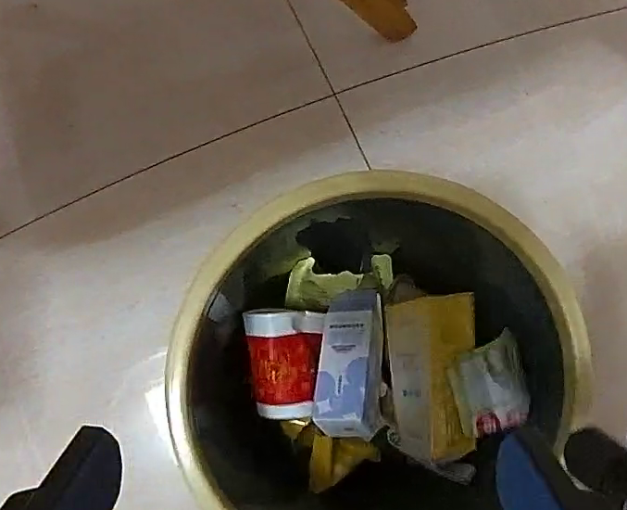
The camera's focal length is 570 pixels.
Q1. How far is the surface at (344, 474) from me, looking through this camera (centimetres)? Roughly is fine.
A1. About 41 cm

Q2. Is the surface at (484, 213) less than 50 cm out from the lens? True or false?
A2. True

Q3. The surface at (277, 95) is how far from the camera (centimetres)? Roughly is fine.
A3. About 58 cm

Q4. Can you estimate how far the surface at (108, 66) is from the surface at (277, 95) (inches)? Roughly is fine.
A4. About 8 in

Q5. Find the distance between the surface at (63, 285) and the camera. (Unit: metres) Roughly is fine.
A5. About 0.55 m

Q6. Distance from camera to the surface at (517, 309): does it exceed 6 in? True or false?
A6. True

